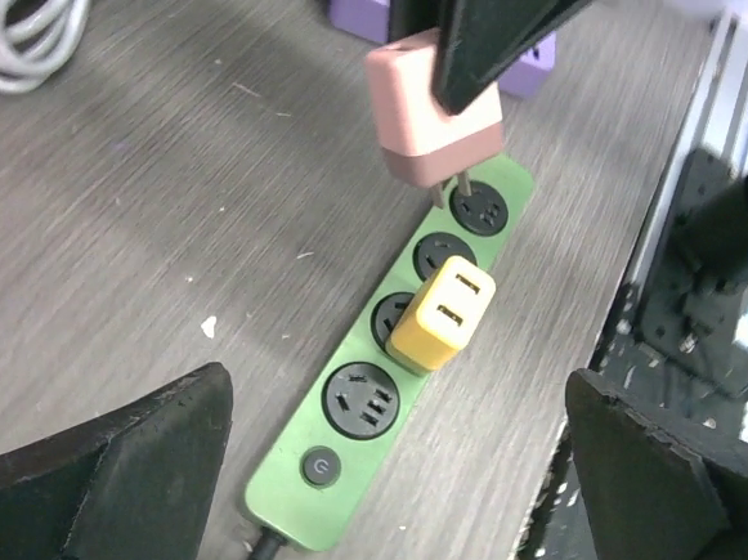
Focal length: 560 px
Which one, the yellow adapter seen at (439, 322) or the green power strip, is not the leftmost of the two?
Answer: The yellow adapter.
If a detector's box slid from the yellow adapter onto the green power strip by mistake, did it slide left or right?
Answer: Left.
Cropping in from just one edge, from which edge, bottom or top, would the green power strip survive longer than the yellow adapter?
Answer: Top.
